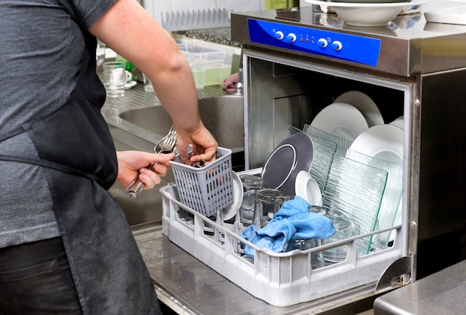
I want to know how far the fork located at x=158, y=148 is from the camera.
2.73 meters
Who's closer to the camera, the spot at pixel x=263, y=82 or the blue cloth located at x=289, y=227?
the blue cloth located at x=289, y=227
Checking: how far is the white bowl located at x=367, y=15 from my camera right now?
2.40 meters
